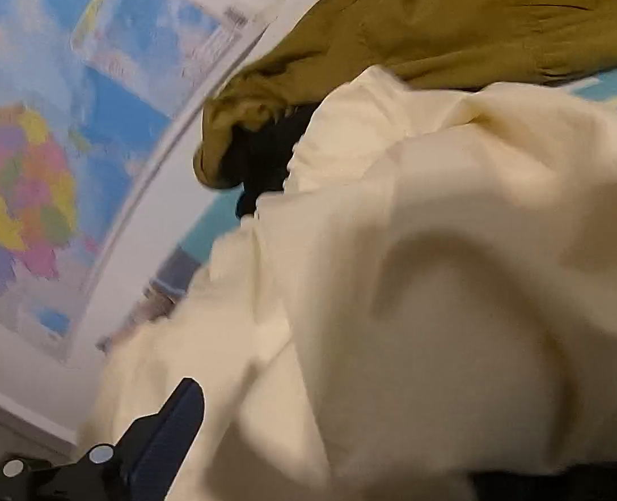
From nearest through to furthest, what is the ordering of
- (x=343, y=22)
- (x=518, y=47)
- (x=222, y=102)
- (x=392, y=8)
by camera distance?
1. (x=518, y=47)
2. (x=392, y=8)
3. (x=343, y=22)
4. (x=222, y=102)

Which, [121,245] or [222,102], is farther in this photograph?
[121,245]

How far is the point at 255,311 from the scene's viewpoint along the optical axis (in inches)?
6.74

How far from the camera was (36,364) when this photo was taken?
2.559 ft

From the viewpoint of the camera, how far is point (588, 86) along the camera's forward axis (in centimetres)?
12.1

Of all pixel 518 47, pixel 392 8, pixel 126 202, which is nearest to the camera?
pixel 518 47

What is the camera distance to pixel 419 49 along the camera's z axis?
0.569 ft

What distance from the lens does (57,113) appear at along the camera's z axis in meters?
0.35

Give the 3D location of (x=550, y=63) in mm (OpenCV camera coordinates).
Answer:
(120, -100, 128)

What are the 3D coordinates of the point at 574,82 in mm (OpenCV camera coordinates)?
(136, -94, 128)

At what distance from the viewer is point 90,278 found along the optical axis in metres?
0.55

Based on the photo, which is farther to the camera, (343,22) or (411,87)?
(343,22)

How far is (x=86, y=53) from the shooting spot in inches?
12.19

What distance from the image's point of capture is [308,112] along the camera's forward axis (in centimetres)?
24.8

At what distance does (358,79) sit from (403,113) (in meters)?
0.04

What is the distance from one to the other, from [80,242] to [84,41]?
1.076 feet

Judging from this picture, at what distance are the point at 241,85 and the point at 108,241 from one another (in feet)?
1.19

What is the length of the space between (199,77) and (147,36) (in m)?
0.09

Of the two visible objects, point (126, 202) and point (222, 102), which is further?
point (126, 202)

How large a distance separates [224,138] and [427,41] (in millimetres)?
168

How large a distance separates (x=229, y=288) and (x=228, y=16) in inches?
11.63

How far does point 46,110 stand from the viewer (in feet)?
1.14

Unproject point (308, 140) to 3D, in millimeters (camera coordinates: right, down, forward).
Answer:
(0, -62, 189)
